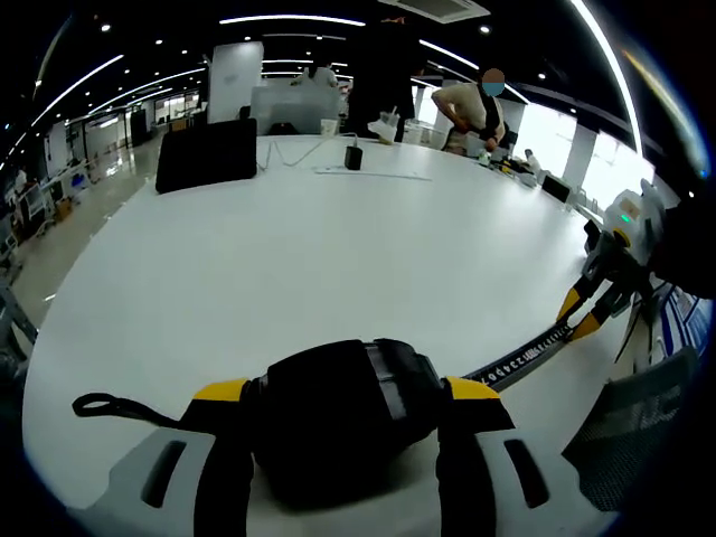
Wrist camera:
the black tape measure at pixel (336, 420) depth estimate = 6.2 centimetres
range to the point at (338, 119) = 100.2 centimetres
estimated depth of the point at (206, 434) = 5.4 centimetres
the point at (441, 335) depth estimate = 19.1 centimetres
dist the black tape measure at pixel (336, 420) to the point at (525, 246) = 46.2 centimetres
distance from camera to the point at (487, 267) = 28.4 centimetres
